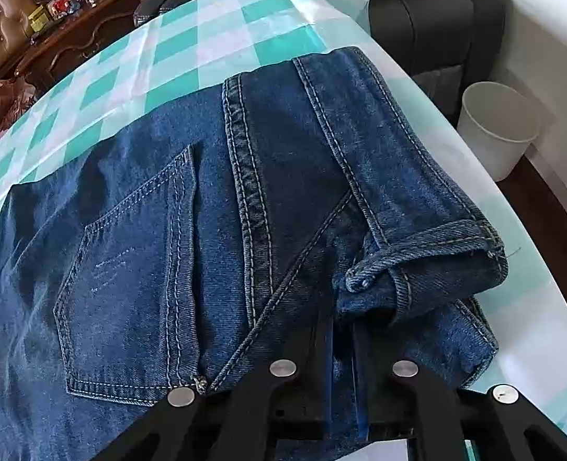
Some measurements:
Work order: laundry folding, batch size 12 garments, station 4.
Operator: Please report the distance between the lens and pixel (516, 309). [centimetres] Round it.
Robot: ~12 centimetres
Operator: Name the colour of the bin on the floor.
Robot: White or off-white
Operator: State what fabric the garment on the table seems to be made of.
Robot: Denim
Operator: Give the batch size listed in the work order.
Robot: 12 garments
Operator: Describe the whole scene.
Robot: A folded garment with visible stitching and a patch pocket lies on a table with a checked covering. The dark fingers of a gripper reach in from the bottom edge. Dark seating and a small bin can be seen in the background.
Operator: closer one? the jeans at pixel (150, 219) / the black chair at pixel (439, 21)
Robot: The jeans
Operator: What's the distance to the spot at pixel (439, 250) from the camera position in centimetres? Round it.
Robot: ~10 centimetres
